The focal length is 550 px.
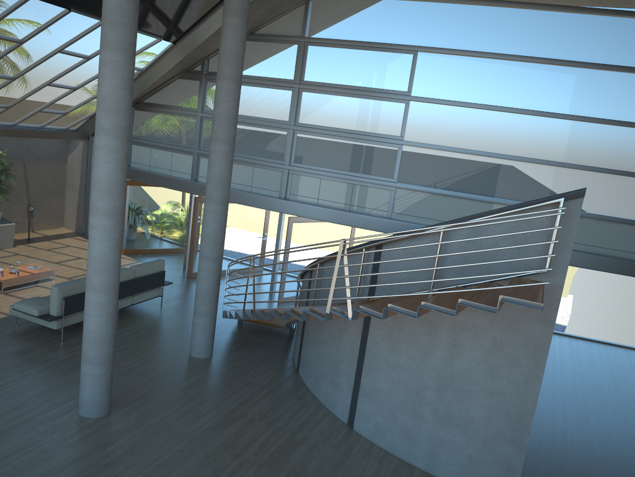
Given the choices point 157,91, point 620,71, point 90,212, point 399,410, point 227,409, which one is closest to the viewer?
point 90,212

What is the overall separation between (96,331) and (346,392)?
333 centimetres

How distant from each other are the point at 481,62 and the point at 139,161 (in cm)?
877

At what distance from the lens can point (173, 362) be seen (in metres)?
8.65

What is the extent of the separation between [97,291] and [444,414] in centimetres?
435

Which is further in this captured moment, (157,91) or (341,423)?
(157,91)

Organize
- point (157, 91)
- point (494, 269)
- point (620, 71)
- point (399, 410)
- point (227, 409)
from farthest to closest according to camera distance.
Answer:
point (157, 91), point (620, 71), point (227, 409), point (399, 410), point (494, 269)

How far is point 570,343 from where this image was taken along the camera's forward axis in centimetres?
1233

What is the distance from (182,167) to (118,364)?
21.2 feet

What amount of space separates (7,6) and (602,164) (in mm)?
10575

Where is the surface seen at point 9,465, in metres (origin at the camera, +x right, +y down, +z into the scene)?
(-3.22, 2.37, 5.75)

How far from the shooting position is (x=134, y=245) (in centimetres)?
1463

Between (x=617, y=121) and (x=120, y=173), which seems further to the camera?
(x=617, y=121)

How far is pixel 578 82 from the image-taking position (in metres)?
10.3

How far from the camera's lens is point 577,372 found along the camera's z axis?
34.9 ft

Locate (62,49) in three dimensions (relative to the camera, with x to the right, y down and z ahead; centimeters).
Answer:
(-470, -349, 1016)

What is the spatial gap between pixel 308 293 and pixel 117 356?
3.14 m

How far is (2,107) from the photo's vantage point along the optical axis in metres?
11.8

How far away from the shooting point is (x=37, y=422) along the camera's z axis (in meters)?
6.56

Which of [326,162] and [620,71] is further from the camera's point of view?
[326,162]

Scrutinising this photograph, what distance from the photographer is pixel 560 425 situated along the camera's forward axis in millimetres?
8333

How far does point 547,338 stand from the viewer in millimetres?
5849

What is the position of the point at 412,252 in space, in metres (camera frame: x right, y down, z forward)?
(1.14, 0.17, 6.59)
